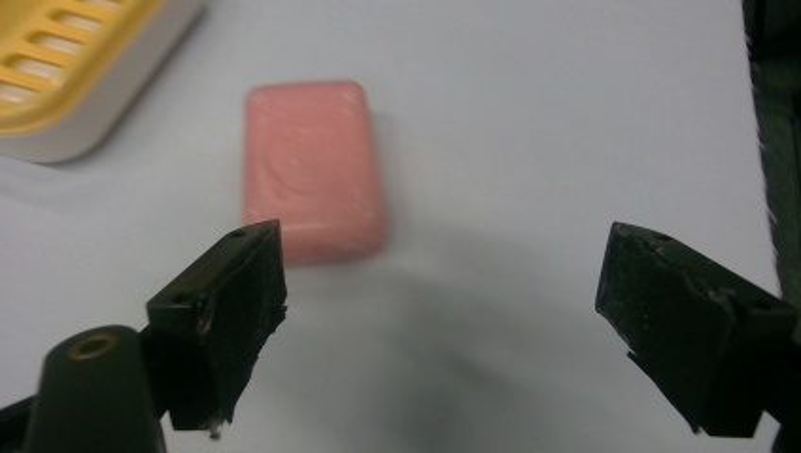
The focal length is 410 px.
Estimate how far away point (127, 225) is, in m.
0.174
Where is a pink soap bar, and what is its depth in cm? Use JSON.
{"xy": [312, 185], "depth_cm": 15.3}
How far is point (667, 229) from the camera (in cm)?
19.1
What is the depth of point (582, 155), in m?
0.207
